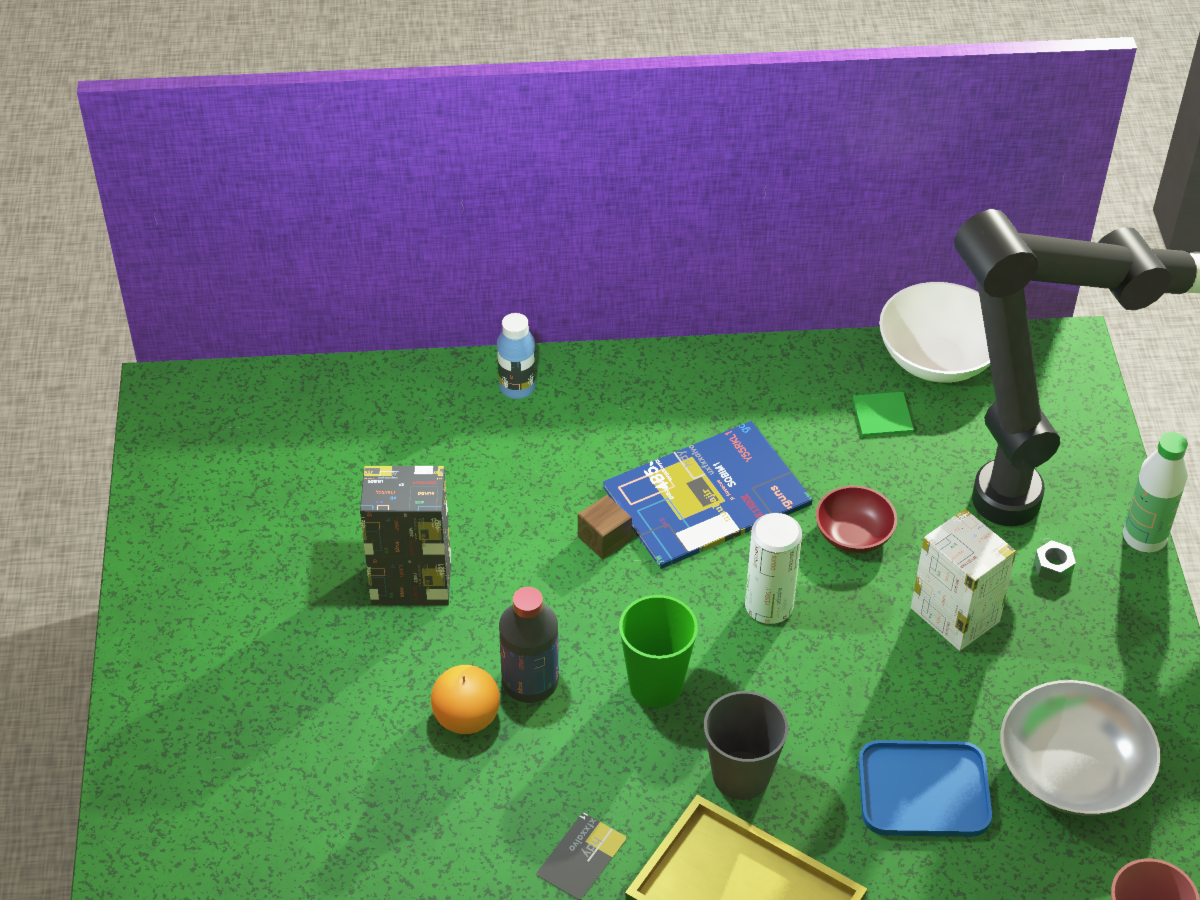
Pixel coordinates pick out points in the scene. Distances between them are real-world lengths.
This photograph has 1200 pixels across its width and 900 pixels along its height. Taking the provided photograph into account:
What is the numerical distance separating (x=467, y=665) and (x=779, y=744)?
0.335 meters

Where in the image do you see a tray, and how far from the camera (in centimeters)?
[924, 788], 226.6 centimeters

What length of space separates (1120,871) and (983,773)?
8.15 inches

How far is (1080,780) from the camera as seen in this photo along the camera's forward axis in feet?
7.454

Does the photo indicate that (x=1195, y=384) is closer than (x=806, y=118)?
No

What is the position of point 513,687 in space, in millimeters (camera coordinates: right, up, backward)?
(-91, -250, -2323)

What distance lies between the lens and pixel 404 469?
7.652 feet

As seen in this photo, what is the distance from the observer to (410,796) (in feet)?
7.413

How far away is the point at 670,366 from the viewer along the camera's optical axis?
8.719 feet

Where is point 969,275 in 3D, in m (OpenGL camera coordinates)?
(0.473, 0.224, -2.827)

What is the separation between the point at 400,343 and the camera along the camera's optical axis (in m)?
2.846

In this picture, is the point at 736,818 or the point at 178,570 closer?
the point at 736,818

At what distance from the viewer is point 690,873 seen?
2.199m

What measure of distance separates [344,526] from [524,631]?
13.06 inches

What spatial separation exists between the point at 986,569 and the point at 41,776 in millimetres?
1405

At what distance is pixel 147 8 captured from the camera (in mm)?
4118

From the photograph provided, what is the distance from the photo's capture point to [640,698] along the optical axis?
2.328 m

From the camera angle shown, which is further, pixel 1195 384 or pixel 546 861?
pixel 1195 384

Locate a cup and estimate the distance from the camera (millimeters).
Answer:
(657, 647), 2348 millimeters
